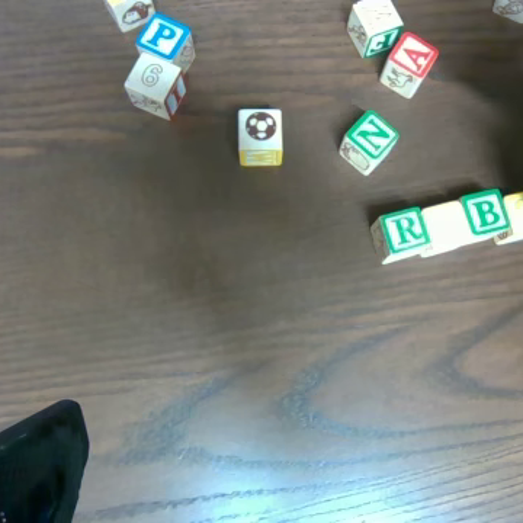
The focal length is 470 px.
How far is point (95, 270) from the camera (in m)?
0.325
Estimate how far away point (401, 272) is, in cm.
34.6
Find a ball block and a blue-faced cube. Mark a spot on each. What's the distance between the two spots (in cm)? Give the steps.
Ball block: pixel (154, 86), depth ≈ 32.3 cm
Blue-faced cube: pixel (164, 41), depth ≈ 32.9 cm
Difference across the image ≈ 3.5 cm
Depth difference = 32.9 − 32.3 = 0.6 cm
Straight-line distance = √(difference across the image² + depth difference²) = √(3.5² + 0.6²) = 3.6 cm
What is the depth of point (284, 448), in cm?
31.5
